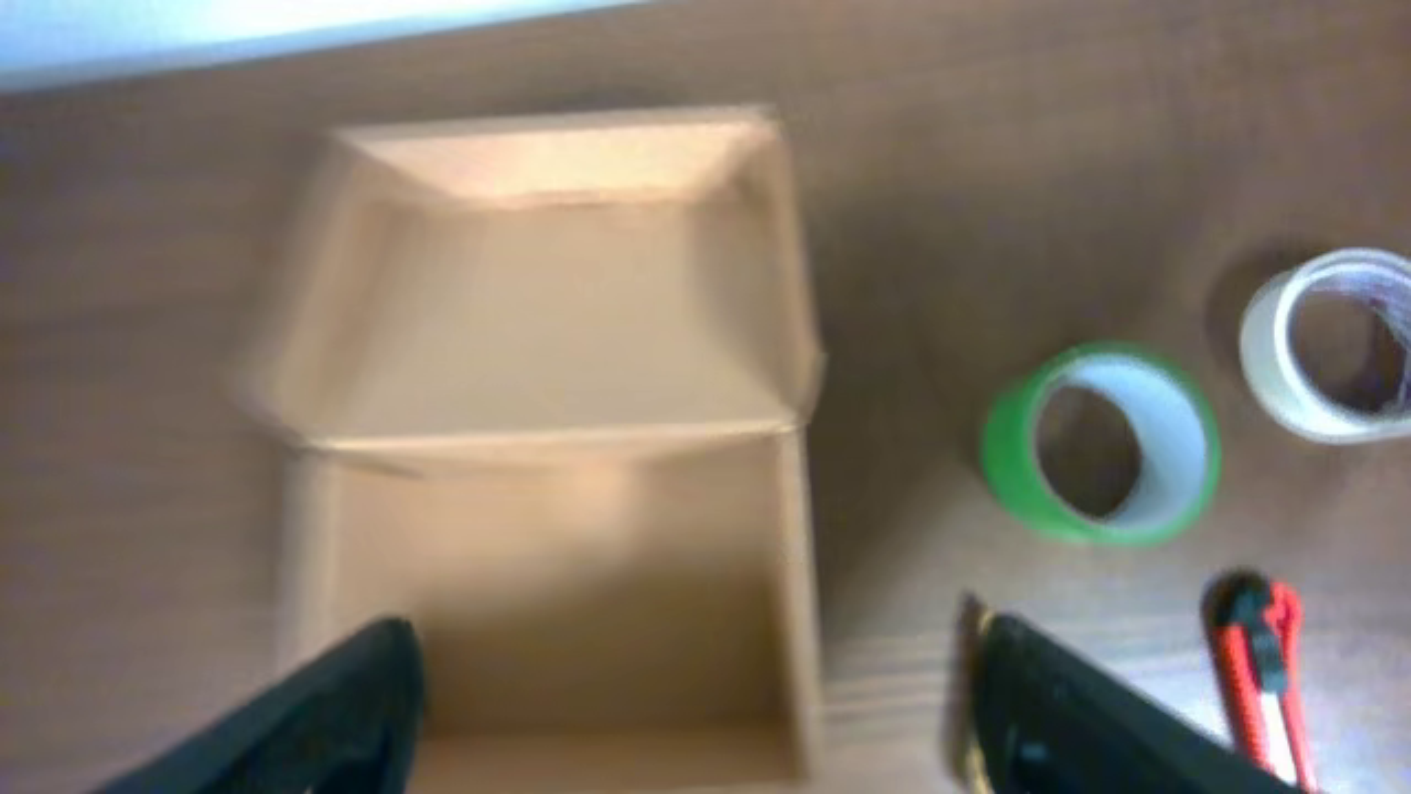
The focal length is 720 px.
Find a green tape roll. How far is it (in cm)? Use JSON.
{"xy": [1110, 367], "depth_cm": 33.7}
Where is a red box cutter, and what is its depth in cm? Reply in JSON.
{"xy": [1262, 609], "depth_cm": 34.4}
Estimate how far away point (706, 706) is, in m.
0.35
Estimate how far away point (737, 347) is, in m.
0.30
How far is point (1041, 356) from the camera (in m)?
0.38
